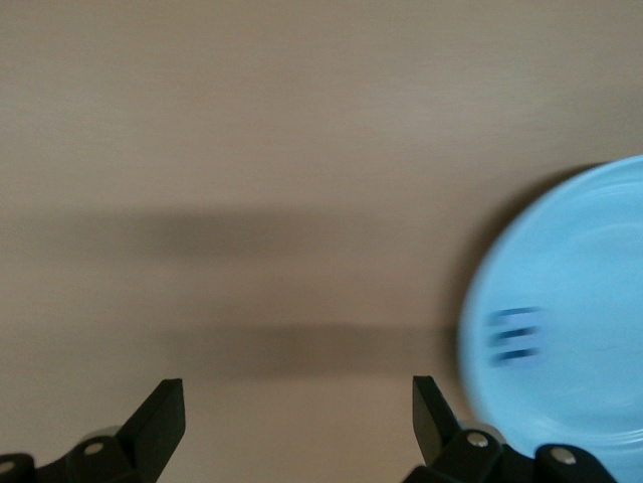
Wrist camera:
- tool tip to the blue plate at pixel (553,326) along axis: 6.6 centimeters.
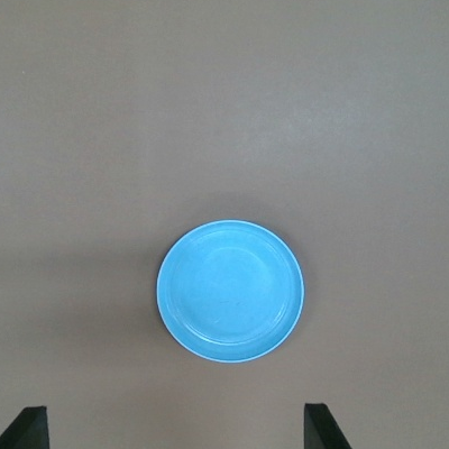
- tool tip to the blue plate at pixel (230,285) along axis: 43.6 centimeters.
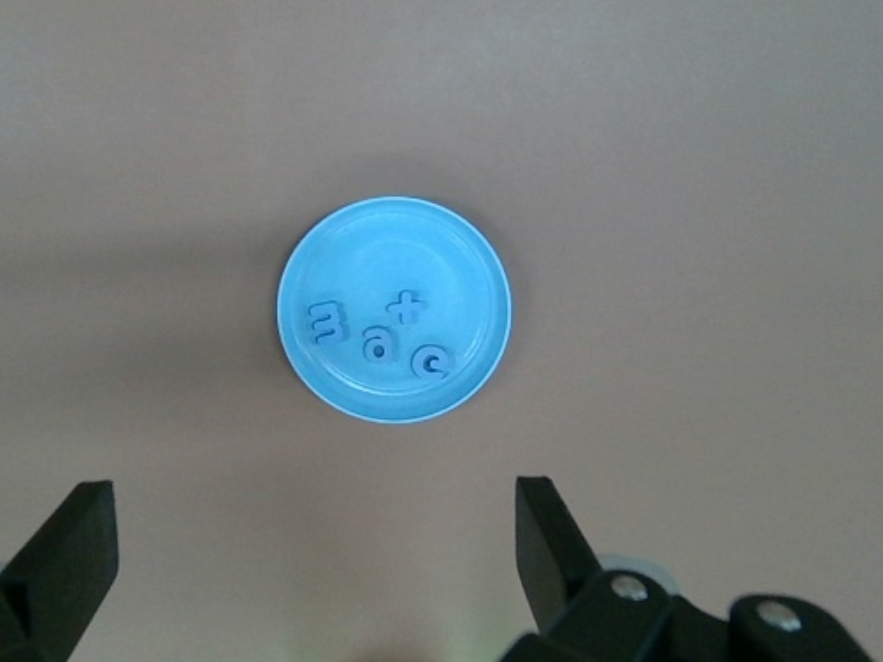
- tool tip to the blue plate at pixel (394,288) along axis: 42.5 centimeters.
